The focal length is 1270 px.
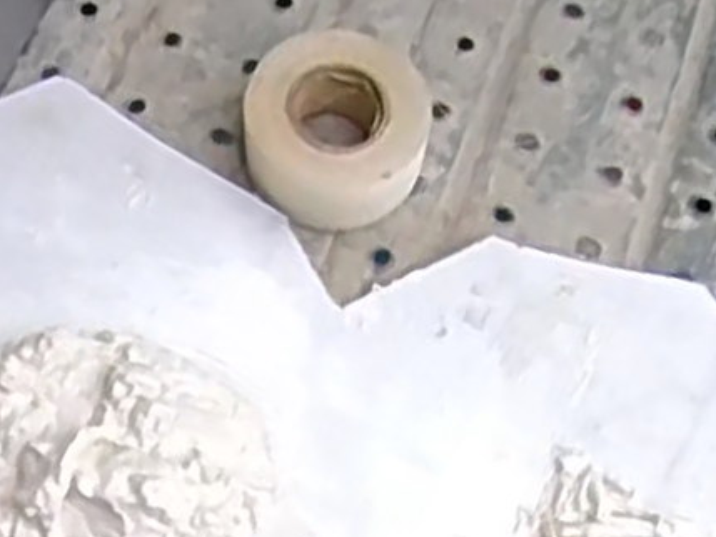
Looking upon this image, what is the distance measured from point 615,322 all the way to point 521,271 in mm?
58

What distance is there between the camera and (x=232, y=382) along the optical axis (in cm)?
66.0

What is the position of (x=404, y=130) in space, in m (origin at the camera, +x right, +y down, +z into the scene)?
(0.026, -0.076, 0.700)

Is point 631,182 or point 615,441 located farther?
point 631,182

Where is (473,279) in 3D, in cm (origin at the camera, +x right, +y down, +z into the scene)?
(6.4, 0.6, 70.9)

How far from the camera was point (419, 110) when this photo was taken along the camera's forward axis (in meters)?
0.706

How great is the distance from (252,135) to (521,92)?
0.609 ft

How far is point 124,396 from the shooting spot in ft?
1.973

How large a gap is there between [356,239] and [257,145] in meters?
0.080

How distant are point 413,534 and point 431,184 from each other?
0.214m

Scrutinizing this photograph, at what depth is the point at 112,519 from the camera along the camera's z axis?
1.869 ft

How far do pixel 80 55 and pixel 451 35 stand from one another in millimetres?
232

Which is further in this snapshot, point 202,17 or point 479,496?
point 202,17

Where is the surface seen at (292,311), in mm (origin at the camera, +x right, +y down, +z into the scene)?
(-35, 23, 685)

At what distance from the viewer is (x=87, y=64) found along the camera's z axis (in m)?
0.769

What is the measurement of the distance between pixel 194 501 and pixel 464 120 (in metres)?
0.306

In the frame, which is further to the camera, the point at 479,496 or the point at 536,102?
the point at 536,102

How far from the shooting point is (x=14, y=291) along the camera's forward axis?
0.676 meters

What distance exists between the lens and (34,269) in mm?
682

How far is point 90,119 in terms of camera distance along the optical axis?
0.728 metres

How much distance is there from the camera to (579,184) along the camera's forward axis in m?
0.764
